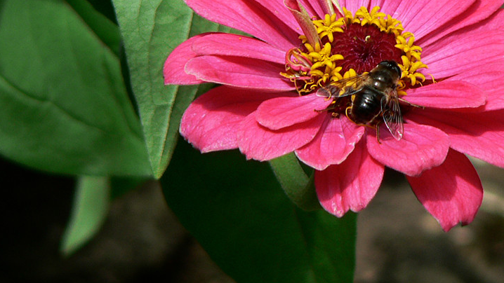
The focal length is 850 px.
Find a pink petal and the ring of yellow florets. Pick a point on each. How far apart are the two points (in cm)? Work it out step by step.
Pink petal: pixel (230, 0), depth ≈ 13.2 cm
Ring of yellow florets: pixel (327, 64), depth ≈ 14.2 cm
Gap in the image plane ≈ 1.8 cm
Depth gap = 14.2 - 13.2 = 1.0 cm
Total distance = √(gap in the image plane² + depth gap²) = √(1.8² + 1.0²) = 2.1 cm
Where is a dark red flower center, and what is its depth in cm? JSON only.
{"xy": [365, 47], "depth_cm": 15.0}
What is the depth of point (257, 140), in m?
0.119
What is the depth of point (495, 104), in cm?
12.5
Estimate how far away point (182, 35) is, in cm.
13.1
